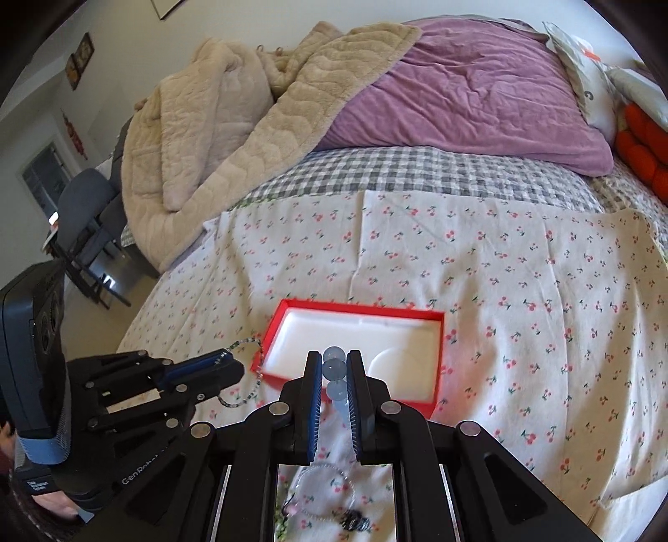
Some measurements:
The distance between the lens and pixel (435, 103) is 43 centimetres.
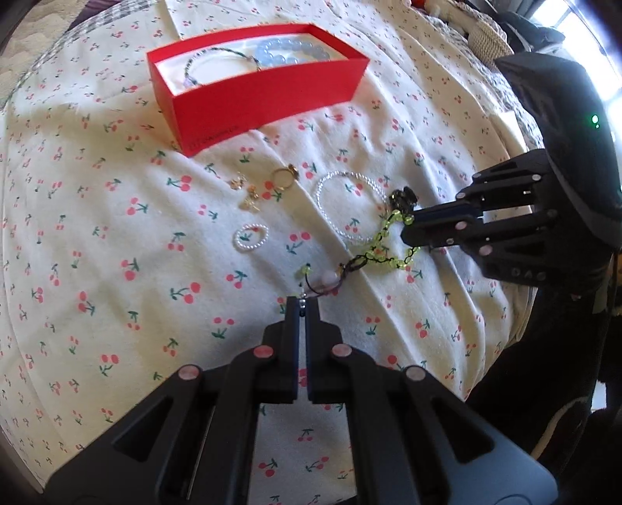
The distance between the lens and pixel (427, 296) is 16 centimetres.
